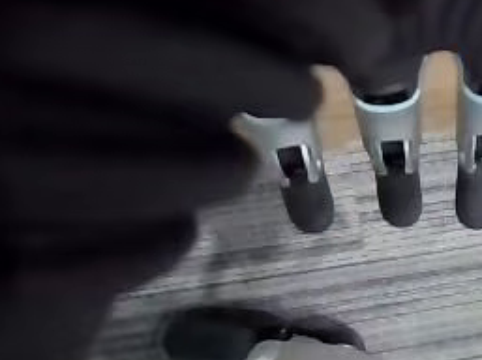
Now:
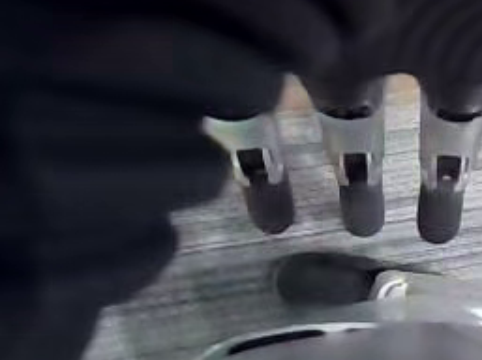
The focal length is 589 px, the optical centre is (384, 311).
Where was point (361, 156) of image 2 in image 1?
moved
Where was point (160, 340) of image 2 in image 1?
out of view
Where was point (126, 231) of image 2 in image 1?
on the gripper
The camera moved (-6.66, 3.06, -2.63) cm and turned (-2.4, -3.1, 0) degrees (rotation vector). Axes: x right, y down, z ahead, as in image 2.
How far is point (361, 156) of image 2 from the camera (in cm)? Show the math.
Match in image 1: it moved, so can't triangulate
Depth by eye ≈ 18.1 cm
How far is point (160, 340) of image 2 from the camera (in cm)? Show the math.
Match in image 1: out of view, so can't triangulate
Depth by eye ≈ 57.5 cm
